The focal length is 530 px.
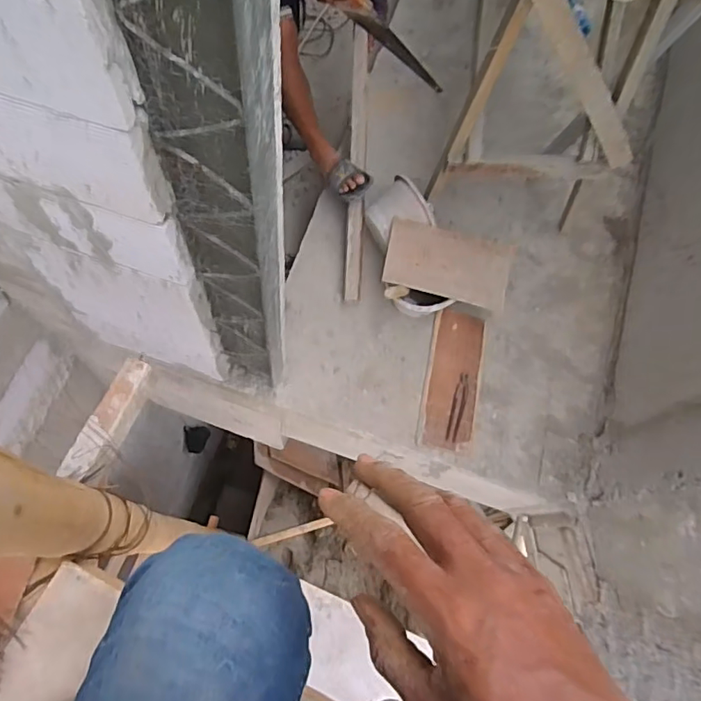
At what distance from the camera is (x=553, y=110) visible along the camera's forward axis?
1852mm

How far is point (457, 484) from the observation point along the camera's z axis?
1726 mm

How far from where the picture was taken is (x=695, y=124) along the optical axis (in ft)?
5.21

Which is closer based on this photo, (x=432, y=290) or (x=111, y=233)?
(x=111, y=233)

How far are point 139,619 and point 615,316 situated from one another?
1.74m

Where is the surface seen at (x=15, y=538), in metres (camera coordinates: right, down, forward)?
(-0.269, 0.151, 0.406)

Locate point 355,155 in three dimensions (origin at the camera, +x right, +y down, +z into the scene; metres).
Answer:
(0.009, -0.610, 1.706)

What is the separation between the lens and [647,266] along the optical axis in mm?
1623

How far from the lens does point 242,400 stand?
164.8 cm

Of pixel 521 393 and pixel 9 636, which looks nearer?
pixel 9 636

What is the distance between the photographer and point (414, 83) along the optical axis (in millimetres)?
1908

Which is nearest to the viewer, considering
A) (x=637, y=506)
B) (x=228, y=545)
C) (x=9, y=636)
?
(x=228, y=545)

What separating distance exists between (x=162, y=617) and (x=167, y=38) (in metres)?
0.60

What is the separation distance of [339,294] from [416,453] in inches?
21.30

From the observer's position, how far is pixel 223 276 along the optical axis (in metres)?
1.06

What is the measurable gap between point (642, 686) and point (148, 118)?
1565 millimetres

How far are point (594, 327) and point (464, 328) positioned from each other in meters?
0.41

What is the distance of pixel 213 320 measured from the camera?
1232 mm

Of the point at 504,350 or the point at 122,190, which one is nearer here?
the point at 122,190

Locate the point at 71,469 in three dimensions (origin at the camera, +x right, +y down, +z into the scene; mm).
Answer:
(-387, 165, 709)

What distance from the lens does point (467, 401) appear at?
1.62 meters

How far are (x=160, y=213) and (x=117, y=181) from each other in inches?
3.19

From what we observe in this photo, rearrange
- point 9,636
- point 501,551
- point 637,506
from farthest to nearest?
point 637,506 > point 9,636 > point 501,551
